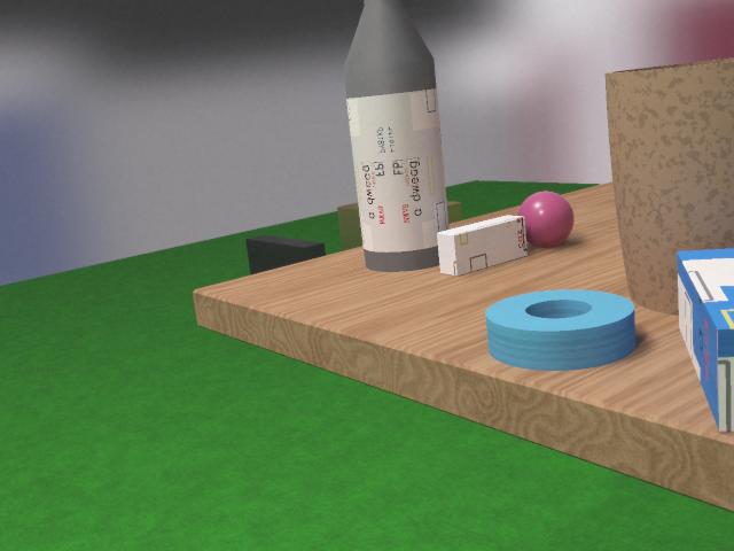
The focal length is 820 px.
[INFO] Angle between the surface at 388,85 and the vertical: 0°
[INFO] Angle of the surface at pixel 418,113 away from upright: 0°
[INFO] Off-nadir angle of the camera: 77°
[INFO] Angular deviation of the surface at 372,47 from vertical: 26°
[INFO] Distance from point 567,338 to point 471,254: 8.3 inches
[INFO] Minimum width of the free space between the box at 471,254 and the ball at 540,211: 0.4 inches
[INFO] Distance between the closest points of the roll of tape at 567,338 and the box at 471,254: 5.2 inches
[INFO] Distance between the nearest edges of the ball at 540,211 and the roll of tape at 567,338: 7.0 inches
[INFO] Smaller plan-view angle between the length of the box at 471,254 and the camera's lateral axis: 36°
